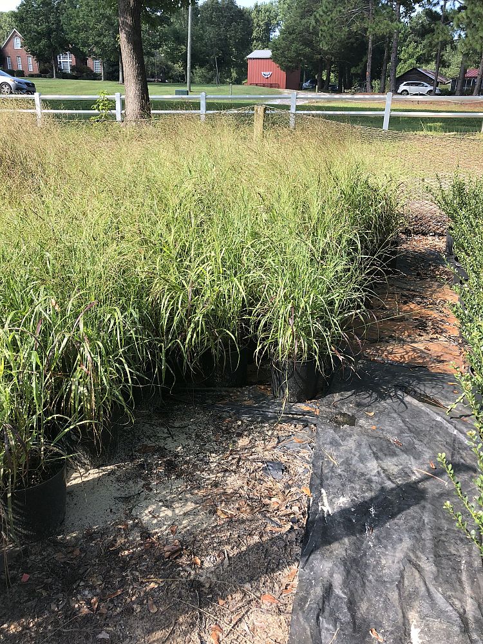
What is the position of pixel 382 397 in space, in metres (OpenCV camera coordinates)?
(0.80, 0.42, 2.93)

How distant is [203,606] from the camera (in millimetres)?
1758

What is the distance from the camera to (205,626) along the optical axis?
1.69 meters

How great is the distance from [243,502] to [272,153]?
3.70 m

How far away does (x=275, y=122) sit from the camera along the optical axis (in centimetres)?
720

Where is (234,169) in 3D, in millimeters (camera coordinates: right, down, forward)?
(-61, -1364, 4664)

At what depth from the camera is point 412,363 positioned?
339 cm

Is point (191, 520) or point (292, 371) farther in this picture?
point (292, 371)

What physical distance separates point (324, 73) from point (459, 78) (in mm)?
40848

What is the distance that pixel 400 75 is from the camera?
53125mm

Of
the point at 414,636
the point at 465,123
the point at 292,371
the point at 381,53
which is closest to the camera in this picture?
the point at 414,636

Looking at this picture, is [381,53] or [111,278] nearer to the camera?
[111,278]

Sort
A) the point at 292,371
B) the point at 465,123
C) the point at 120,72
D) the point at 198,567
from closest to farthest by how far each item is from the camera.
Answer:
1. the point at 198,567
2. the point at 292,371
3. the point at 465,123
4. the point at 120,72

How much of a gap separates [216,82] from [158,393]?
60.7 meters

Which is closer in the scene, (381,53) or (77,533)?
(77,533)

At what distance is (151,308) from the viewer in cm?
281

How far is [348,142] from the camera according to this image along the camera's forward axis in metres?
6.23

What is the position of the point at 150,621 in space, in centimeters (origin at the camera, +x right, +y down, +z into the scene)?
(-30, 98, 171)

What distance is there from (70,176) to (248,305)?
247 cm

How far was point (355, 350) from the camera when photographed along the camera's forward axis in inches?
142

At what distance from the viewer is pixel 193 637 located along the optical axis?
1658 mm

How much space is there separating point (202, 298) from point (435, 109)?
23090mm

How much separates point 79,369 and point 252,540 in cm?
97
